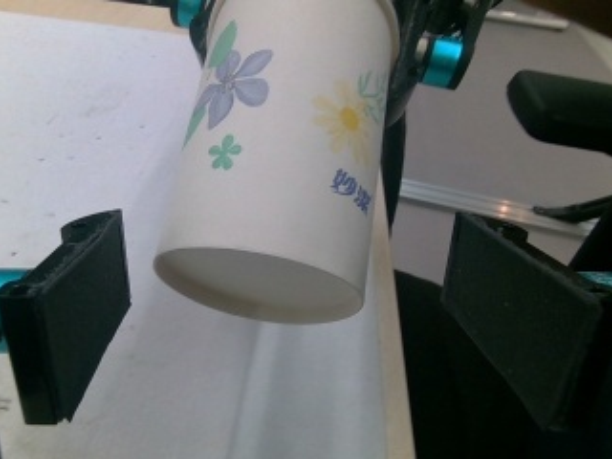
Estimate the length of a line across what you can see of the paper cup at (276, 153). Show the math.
True span ≈ 5.2 cm
Opposite edges: (186, 142), (378, 167)
Apparent span = sqrt((378 - 186)^2 + (167 - 142)^2) = 194 px
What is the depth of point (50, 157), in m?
0.284
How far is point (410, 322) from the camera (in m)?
0.330
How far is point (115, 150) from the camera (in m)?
0.295
